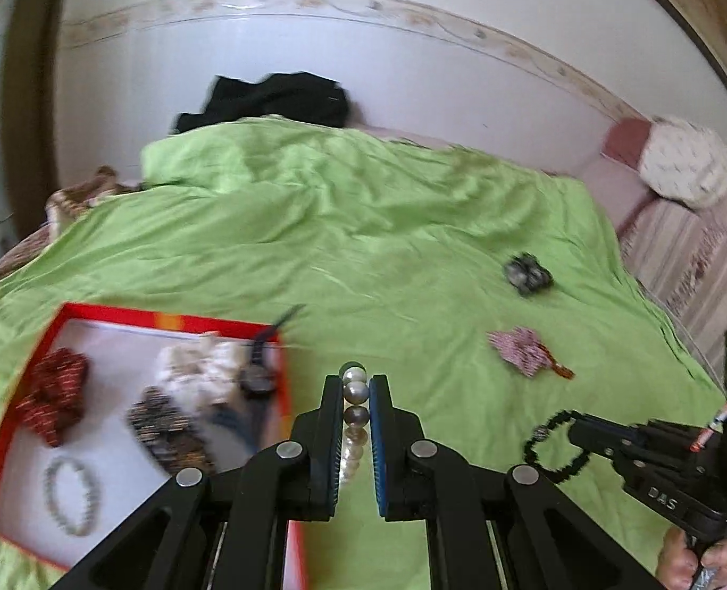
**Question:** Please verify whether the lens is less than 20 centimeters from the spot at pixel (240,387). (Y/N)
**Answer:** N

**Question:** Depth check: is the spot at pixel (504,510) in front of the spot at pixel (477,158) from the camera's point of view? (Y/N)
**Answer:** Y

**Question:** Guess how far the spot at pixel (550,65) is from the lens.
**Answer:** about 69.5 centimeters

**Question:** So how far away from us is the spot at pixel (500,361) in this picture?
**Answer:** about 39.0 centimeters

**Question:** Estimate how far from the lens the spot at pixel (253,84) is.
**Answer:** about 65.0 centimeters

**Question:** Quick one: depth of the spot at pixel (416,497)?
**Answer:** about 6.5 centimeters

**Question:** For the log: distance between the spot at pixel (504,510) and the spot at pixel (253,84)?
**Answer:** about 87.3 centimeters

